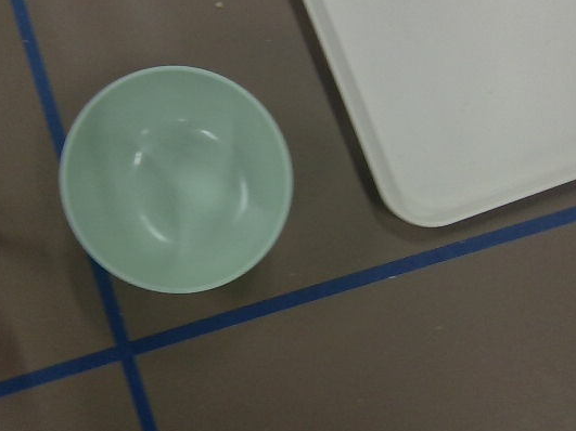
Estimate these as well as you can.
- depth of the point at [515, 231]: 35 cm
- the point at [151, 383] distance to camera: 34 cm
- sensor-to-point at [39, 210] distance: 34 cm
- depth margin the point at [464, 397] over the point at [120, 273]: 6 cm
